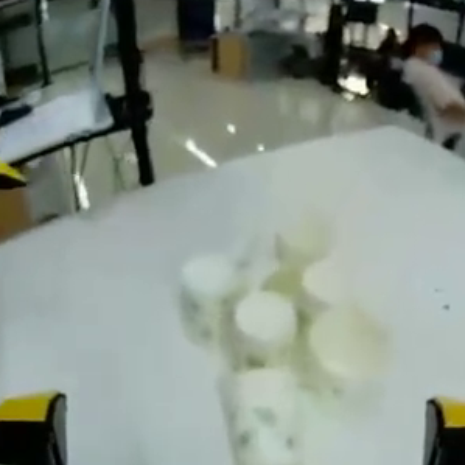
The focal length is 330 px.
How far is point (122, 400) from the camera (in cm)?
29.2
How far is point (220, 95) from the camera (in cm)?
407.2
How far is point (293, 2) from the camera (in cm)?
405.5
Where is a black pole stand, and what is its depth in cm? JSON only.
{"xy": [134, 109], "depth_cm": 61.5}
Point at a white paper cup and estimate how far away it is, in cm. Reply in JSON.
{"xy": [210, 280], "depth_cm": 30.8}
